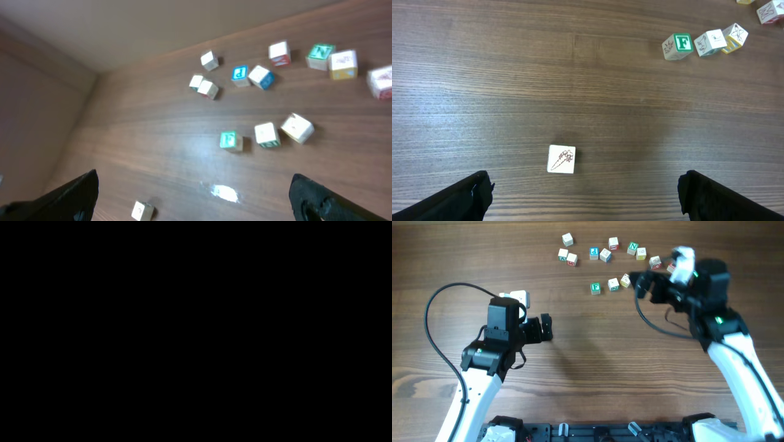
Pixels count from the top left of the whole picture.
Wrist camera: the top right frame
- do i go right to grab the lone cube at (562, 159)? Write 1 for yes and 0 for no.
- 0
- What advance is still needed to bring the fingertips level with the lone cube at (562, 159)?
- About 11 centimeters, forward only.
